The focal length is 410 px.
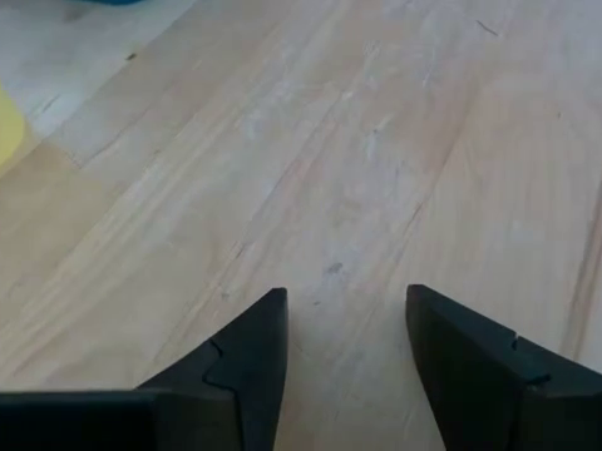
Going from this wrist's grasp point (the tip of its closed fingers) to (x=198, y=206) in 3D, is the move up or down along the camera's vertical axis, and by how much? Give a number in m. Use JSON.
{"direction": "up", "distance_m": 0.027}

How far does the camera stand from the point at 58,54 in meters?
0.19

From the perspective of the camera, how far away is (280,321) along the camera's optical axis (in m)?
0.09

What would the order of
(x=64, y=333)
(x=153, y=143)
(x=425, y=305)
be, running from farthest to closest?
(x=153, y=143), (x=64, y=333), (x=425, y=305)

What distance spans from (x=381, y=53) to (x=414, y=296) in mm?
111

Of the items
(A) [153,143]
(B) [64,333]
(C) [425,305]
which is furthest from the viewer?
(A) [153,143]

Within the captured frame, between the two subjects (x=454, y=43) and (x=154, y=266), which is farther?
(x=454, y=43)

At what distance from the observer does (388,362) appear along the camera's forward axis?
0.11 meters

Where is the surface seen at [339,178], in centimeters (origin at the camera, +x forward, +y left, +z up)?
(13.6, -1.3, 1.6)

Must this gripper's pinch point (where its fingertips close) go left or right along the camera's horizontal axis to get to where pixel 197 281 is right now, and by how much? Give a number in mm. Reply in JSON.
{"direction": "left", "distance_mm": 42}

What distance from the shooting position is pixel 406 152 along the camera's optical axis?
139mm

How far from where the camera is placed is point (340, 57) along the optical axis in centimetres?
16.8

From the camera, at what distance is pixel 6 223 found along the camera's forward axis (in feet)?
0.45

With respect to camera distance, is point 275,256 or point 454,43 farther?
point 454,43

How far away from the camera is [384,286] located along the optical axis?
117mm

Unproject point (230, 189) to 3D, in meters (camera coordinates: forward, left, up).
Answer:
(0.137, 0.024, 0.012)

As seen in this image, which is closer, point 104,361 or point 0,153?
point 104,361

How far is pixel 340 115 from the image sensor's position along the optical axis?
5.93 inches

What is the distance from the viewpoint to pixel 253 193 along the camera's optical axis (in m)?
0.14

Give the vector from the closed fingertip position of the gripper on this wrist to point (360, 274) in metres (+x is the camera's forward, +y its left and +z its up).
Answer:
(0.010, -0.006, 0.006)

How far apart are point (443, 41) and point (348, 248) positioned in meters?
0.10

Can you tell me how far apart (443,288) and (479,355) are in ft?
0.16

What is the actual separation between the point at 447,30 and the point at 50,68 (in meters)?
0.17

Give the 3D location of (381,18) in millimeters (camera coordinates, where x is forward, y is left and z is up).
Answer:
(180, -36, 92)

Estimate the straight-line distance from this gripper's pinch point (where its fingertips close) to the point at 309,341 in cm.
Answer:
1.5

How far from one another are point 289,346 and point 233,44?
0.13 metres

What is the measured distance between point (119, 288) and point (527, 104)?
0.500ft
